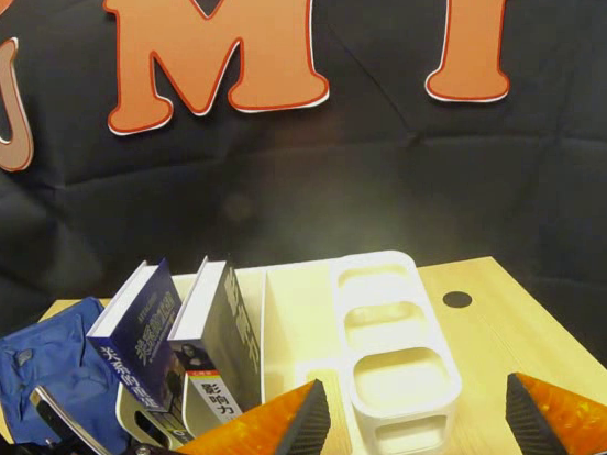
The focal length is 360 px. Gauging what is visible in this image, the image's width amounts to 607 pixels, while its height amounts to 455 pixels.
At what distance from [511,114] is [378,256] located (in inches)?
15.11

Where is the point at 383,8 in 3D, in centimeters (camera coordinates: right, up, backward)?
(8.9, 36.4, -41.6)

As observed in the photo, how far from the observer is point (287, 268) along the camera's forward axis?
0.426m

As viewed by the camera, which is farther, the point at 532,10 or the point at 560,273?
the point at 560,273

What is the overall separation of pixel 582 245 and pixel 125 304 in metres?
0.831

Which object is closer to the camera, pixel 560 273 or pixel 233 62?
pixel 233 62

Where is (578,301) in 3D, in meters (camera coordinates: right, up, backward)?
(0.659, -0.212, -0.654)

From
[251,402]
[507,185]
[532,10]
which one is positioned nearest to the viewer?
[251,402]

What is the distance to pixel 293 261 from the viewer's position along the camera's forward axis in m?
0.663

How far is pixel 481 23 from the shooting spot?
42.0 cm

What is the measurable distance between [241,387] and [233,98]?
1.385 ft

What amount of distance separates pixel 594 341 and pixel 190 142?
1.075 metres

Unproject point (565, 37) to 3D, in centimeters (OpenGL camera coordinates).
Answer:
(43.6, 40.6, -41.9)

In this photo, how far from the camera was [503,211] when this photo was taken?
614 mm

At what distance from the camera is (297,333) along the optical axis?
46.1cm

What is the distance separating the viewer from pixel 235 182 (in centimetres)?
57.0

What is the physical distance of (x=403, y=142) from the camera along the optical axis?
1.760 feet

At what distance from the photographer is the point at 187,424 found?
26.2cm

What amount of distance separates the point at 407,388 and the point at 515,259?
58.5 cm

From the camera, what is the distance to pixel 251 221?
61.3 cm

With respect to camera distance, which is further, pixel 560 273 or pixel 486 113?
pixel 560 273

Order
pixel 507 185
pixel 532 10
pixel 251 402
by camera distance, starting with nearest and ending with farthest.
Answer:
pixel 251 402 → pixel 532 10 → pixel 507 185

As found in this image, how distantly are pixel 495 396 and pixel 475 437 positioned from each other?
0.255 ft
